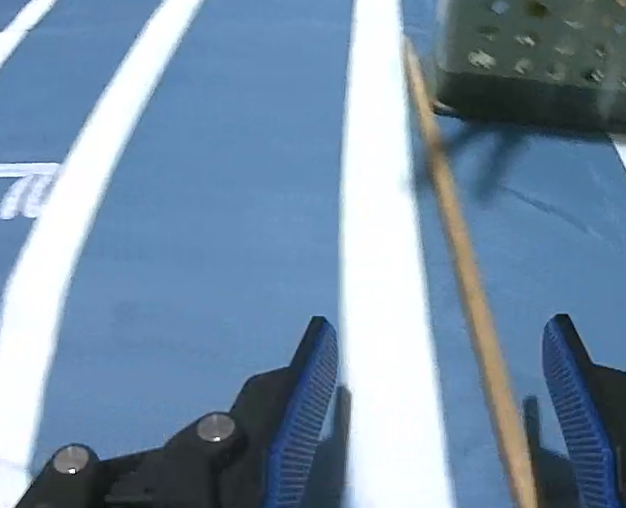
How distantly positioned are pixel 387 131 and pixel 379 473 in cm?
14.8

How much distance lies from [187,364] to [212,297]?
0.026 m

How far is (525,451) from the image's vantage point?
0.442 ft

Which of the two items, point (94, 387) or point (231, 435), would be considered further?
point (94, 387)

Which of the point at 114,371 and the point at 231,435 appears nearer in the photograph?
the point at 231,435

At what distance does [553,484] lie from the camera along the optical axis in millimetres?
130

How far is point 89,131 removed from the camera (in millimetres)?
235

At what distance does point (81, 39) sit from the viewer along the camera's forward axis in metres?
0.291

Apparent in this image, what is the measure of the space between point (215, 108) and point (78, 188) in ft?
0.252

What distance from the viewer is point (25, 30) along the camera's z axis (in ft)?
1.012

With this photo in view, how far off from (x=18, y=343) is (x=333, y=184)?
142 mm

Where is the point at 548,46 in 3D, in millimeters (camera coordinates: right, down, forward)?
(101, -92, 194)

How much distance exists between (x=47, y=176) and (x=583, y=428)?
23.2cm

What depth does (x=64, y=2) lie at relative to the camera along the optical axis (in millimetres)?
330

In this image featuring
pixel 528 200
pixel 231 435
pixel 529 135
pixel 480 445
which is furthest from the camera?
pixel 529 135

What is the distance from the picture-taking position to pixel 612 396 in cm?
7.9

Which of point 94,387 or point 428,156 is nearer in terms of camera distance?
point 94,387

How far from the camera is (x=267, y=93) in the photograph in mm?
246

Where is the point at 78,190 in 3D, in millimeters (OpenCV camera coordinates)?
(-106, -25, 211)

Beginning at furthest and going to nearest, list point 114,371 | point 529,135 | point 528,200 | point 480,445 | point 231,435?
point 529,135 → point 528,200 → point 114,371 → point 480,445 → point 231,435

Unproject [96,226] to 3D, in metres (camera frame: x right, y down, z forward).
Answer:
(-0.091, -0.009, 0.198)

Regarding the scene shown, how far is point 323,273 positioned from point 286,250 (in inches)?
0.69

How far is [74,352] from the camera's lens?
0.165m
